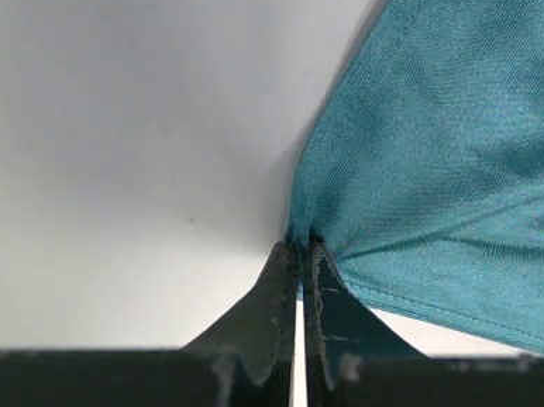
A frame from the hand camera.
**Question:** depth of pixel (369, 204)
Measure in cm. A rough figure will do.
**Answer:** 14 cm.

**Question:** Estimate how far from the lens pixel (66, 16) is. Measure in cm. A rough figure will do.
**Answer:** 11 cm.

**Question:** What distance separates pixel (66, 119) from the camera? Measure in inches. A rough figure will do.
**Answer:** 5 in.

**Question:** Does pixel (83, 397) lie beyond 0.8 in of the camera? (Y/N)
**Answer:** Y.

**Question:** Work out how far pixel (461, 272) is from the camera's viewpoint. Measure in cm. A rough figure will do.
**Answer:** 15 cm.

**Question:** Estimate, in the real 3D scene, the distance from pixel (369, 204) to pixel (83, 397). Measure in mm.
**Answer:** 113 mm.

